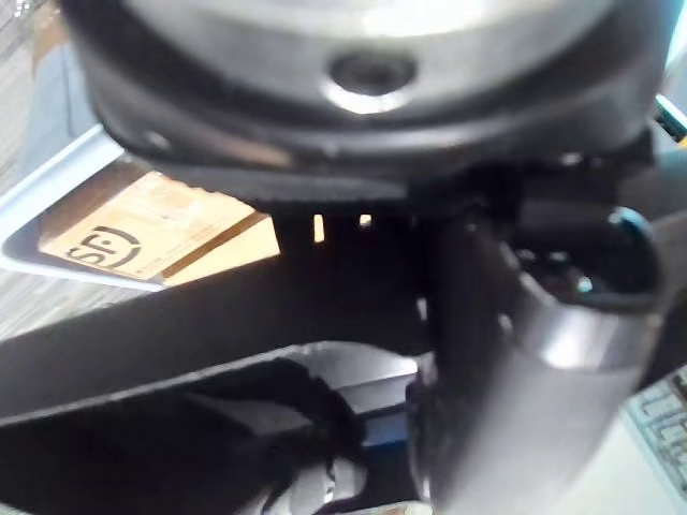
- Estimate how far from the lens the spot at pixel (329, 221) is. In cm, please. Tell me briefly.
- 7.7 centimetres or so.
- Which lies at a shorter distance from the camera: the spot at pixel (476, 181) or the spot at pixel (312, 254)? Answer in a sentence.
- The closer one is the spot at pixel (476, 181).
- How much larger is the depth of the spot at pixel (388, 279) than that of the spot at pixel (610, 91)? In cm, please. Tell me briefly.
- Roughly 2.7 centimetres farther from the camera.
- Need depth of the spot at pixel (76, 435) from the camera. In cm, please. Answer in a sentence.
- I'd say 8.1 centimetres.
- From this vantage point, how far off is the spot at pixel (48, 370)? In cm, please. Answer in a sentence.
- That's 6.8 centimetres.
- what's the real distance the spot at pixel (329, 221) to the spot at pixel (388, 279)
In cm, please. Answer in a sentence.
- That's roughly 2.1 centimetres.
